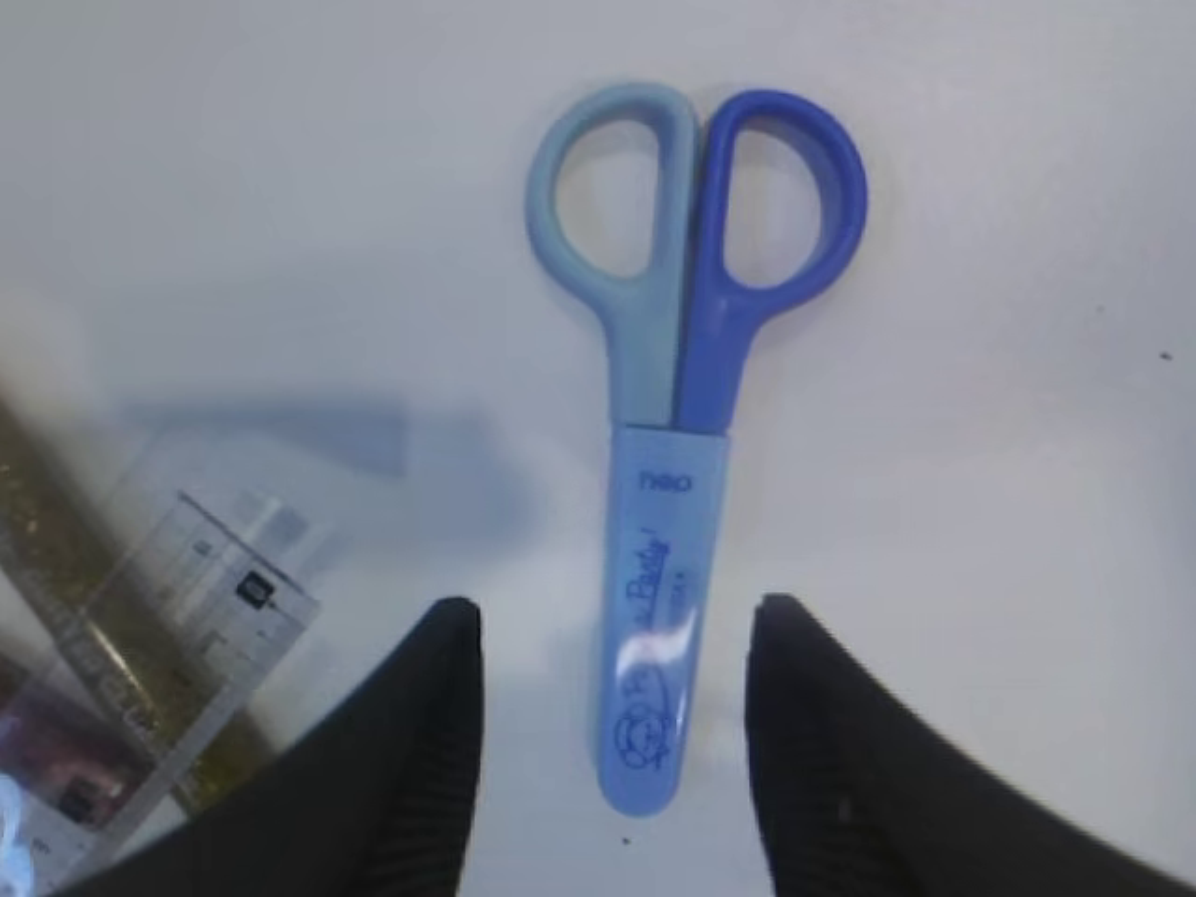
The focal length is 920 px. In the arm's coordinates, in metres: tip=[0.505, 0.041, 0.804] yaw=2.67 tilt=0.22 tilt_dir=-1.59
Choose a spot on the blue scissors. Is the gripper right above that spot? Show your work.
Blue scissors: pixel (673, 430)
Going straight down, the gripper lands at: (635, 592)
Error right in the picture ≈ 0.005 m
Error up in the picture ≈ 0.027 m
Picture right, in the arm's axes = (cos(yaw), sin(yaw)) = (cos(2.67), sin(2.67)) = (-0.891, 0.454)
Picture up, in the arm's axes = (-sin(yaw), cos(yaw)) = (-0.454, -0.891)
Move = error right * picture right + error up * picture up = 0.005 * (-0.891, 0.454) + 0.027 * (-0.454, -0.891) = (-0.017, -0.022) m
Target = tip + move = (0.505, 0.041) + (-0.017, -0.022) = (0.488, 0.019) m
Length of the move = sqrt((-0.017)^2 + (-0.022)^2) = 0.028 m
Lined up (within 0.02 m)? 0.028 >= 0.02, so no
